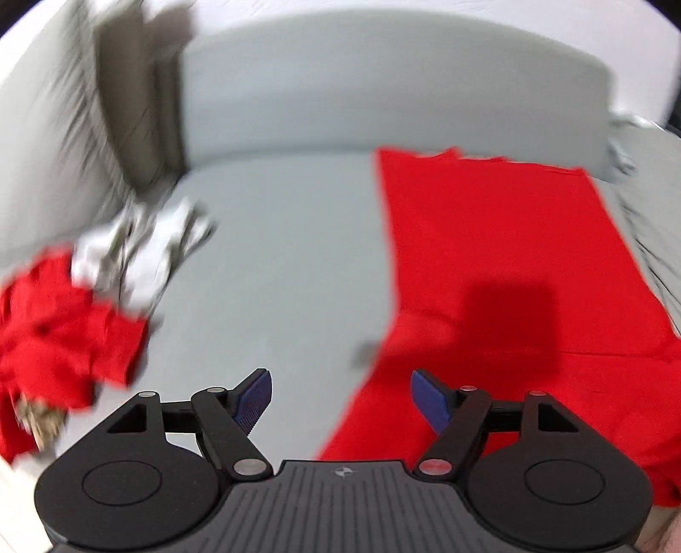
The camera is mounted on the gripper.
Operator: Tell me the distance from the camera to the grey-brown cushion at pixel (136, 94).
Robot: 35.5 centimetres.
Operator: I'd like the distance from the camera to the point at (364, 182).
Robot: 38.7 centimetres.
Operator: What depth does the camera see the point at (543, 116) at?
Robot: 40.1 centimetres.
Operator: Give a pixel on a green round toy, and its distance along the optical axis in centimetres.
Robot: Not in frame.
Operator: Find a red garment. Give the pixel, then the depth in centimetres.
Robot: (490, 255), 30.4 centimetres
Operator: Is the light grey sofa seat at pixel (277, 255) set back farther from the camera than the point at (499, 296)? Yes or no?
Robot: Yes.
